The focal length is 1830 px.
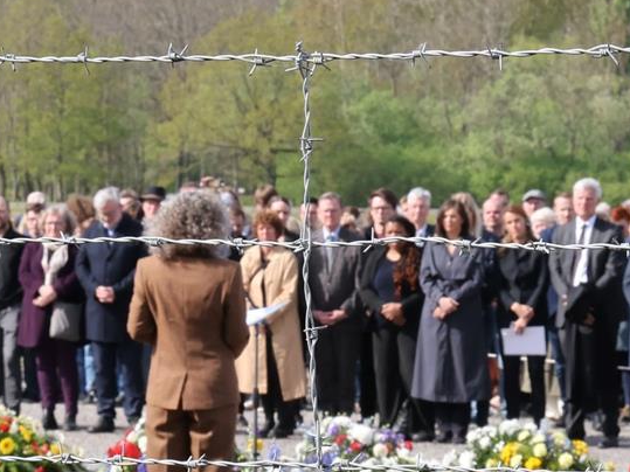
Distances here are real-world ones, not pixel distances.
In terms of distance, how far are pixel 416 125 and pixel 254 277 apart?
2179 inches

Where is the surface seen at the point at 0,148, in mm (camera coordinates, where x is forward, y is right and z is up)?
(64110, -11004, 3043)

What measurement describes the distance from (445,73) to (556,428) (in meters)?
57.8

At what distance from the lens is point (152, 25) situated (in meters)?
73.6

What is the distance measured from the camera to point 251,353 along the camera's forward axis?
44.4ft

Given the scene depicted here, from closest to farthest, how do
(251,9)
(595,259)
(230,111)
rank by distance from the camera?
(595,259)
(230,111)
(251,9)

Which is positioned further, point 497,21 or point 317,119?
point 497,21

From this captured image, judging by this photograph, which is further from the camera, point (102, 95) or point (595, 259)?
point (102, 95)

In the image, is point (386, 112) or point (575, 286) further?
point (386, 112)

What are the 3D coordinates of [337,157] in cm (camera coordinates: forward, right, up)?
(6494, 79, 279)

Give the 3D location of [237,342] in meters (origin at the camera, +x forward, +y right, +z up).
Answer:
(7.23, -0.31, -0.42)

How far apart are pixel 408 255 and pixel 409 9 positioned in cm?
6481

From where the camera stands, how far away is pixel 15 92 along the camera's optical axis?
6605 cm

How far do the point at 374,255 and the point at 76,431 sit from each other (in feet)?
10.3

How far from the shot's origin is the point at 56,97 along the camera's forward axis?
6413 centimetres

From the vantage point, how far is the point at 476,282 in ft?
45.7

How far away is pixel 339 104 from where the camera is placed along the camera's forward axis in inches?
2609

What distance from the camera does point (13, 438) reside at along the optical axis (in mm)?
12521

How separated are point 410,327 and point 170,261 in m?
7.43

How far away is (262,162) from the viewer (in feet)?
198

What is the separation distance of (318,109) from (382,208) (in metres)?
47.1

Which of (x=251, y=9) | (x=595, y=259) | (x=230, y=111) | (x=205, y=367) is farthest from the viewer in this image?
(x=251, y=9)

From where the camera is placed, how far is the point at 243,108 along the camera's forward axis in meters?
61.1
